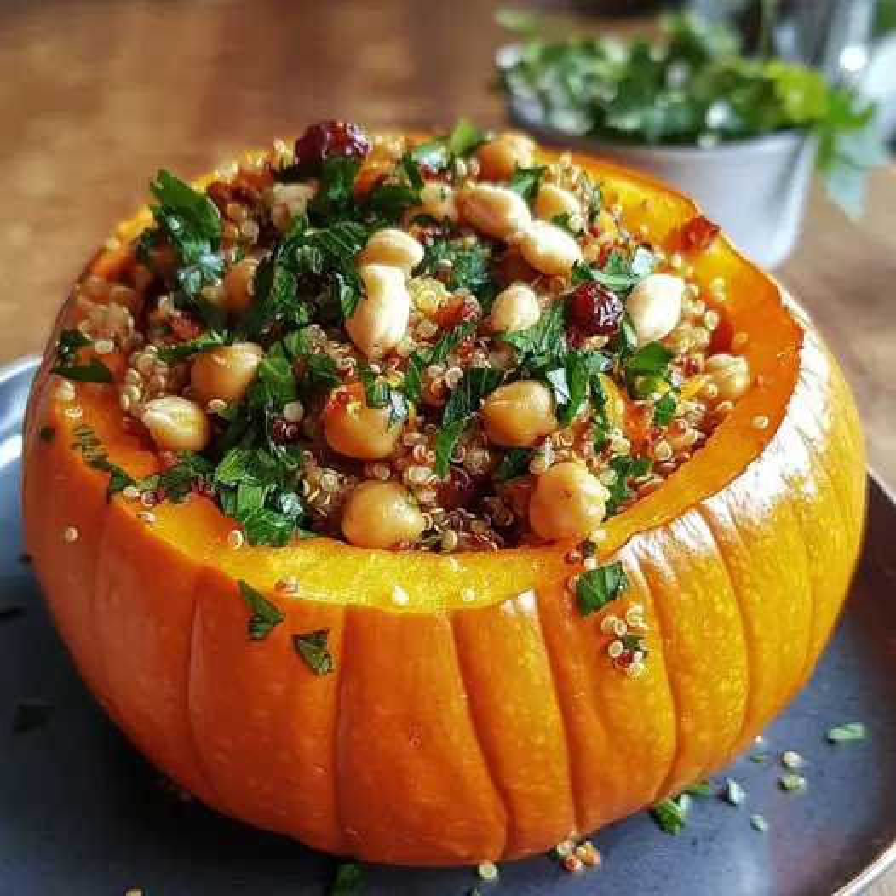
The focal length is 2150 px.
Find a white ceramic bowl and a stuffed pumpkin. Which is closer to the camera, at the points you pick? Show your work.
White ceramic bowl: at (719, 181), depth ≈ 57.2 cm
Stuffed pumpkin: at (440, 489), depth ≈ 35.0 cm
Comparison: 35.0 < 57.2
Closer: stuffed pumpkin
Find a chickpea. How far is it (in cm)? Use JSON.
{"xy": [380, 310], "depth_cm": 35.2}
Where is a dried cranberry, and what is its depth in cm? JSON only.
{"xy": [329, 145], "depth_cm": 39.4}
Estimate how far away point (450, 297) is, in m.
0.364
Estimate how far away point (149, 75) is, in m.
0.763
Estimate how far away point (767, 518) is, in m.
0.352
